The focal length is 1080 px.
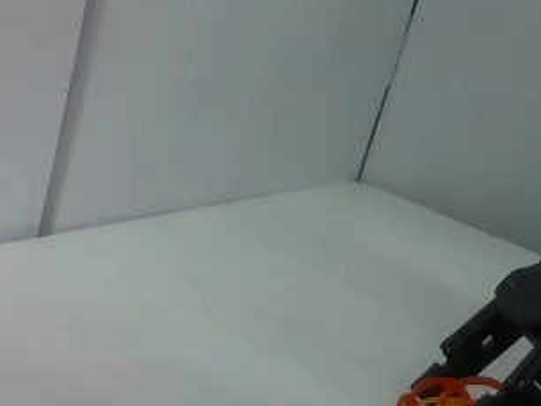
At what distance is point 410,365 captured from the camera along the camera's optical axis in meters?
0.59

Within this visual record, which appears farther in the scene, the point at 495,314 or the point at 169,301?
the point at 169,301

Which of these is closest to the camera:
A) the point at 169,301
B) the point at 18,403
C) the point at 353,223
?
the point at 18,403

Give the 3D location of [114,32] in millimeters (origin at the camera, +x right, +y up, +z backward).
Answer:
(-88, 96, -613)

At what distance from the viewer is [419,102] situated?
0.95 meters

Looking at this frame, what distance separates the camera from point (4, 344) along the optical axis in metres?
0.49

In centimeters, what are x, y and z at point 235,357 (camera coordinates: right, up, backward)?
(-1.7, -7.7, -54.3)

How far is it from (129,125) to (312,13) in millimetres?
199

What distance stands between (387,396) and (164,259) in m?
0.17

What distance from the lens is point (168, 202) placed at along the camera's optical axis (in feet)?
2.39

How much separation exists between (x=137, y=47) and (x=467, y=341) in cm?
28.1

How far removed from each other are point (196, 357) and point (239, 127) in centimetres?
26.9

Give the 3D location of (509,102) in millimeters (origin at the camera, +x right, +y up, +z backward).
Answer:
(200, 84, -909)

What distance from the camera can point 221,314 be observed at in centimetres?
59.0

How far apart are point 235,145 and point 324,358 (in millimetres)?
240

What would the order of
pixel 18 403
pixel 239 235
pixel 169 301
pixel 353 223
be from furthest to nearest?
1. pixel 353 223
2. pixel 239 235
3. pixel 169 301
4. pixel 18 403

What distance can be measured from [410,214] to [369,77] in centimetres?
12.1

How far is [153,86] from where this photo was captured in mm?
663

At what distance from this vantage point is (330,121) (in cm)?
88.3

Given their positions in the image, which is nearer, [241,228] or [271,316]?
[271,316]

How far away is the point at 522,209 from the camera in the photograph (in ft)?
3.01

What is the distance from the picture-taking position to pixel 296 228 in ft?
2.56

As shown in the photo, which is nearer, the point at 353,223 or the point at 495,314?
the point at 495,314
